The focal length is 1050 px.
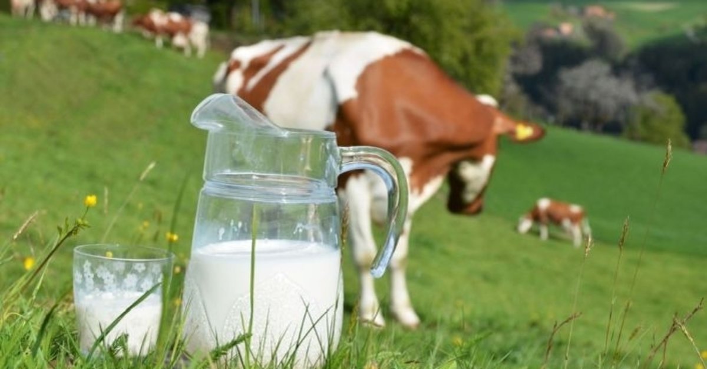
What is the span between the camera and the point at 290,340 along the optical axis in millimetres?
2031

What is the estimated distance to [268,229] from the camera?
209 cm

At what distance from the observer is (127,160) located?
15266 millimetres

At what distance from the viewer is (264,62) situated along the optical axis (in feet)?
25.2

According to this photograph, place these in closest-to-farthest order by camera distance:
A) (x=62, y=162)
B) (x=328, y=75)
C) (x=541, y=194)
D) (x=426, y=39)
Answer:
(x=328, y=75) → (x=62, y=162) → (x=541, y=194) → (x=426, y=39)

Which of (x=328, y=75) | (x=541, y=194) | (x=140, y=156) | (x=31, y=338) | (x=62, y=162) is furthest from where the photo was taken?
(x=541, y=194)

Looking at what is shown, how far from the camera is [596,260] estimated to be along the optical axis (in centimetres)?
1630

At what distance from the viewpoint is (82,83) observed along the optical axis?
2109 cm

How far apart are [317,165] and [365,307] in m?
4.69

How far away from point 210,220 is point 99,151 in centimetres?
1427

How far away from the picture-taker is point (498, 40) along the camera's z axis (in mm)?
37500

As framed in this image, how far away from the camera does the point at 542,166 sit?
88.6 ft

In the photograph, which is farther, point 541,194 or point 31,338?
point 541,194

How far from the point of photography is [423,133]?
7.29m

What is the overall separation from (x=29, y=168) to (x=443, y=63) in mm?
21222

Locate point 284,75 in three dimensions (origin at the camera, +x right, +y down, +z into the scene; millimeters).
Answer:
(-479, -754, 7297)

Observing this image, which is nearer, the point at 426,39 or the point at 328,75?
the point at 328,75

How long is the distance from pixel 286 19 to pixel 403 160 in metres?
36.0

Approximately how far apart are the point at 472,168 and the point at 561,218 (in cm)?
1161

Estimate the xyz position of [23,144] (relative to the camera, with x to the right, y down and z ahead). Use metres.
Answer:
(-4.33, -0.53, 13.84)

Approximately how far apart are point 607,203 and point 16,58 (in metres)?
13.3

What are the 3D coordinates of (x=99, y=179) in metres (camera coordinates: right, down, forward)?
(-3.03, -0.06, 12.55)

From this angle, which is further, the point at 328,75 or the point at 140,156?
the point at 140,156
